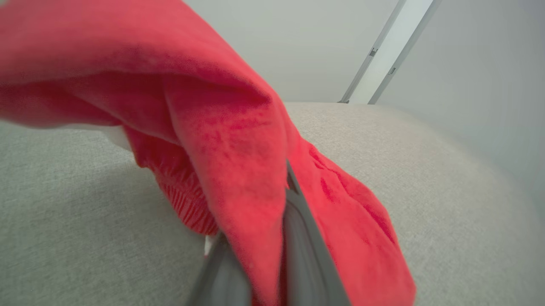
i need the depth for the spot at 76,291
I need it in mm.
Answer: 96
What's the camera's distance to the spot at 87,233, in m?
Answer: 0.118
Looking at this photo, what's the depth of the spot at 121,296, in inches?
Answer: 3.9
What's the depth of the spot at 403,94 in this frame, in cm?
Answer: 97.1
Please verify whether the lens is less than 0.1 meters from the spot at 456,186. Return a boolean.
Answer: false
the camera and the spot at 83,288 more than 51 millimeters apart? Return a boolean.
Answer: true
